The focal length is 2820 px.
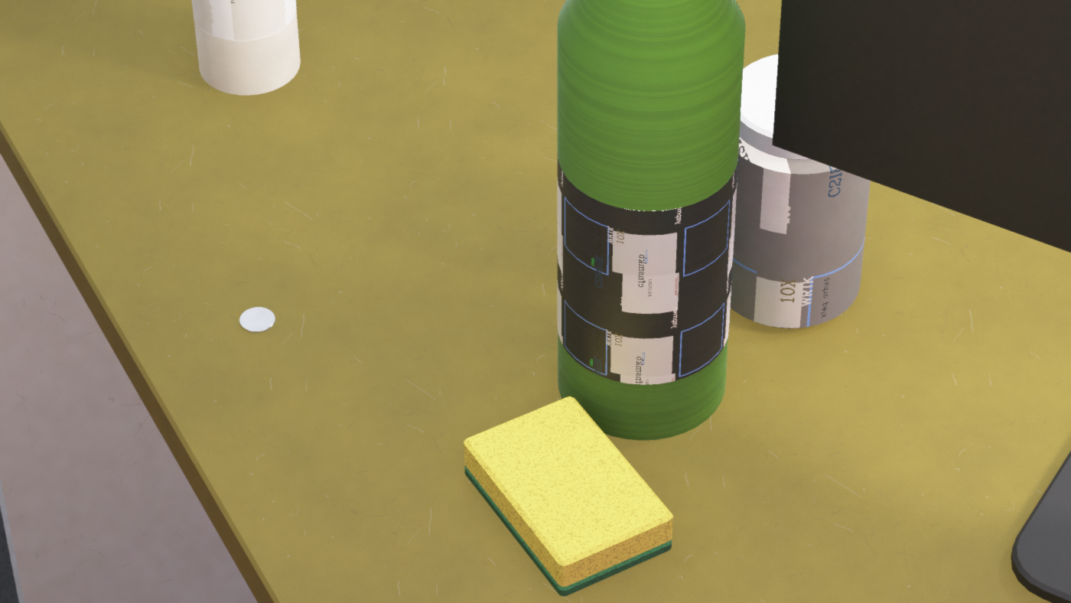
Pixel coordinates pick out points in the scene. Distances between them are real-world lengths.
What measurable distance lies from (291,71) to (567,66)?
0.386 m

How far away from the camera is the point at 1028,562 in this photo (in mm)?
1370

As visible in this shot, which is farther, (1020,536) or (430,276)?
(430,276)

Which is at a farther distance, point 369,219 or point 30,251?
point 30,251

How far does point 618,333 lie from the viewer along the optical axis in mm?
1398

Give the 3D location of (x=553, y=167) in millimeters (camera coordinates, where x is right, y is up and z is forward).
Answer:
(10, 76, 1606)

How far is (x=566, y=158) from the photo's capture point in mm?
1352

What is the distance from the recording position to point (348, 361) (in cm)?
149.0

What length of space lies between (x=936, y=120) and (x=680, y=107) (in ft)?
0.407

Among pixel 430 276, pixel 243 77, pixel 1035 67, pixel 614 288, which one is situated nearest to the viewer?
pixel 1035 67

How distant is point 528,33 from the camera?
169.9cm

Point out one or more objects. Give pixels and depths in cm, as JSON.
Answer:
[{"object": "coin", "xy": [257, 320], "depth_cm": 151.1}]

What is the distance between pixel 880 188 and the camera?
159.1 centimetres

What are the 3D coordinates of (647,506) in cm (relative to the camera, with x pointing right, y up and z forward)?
(5.5, -10.0, 137.8)

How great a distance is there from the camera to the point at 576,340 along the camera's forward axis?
142.1 cm

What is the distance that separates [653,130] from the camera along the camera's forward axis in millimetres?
1307

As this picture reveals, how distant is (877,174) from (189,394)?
0.378 metres

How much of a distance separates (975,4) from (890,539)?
0.919 feet
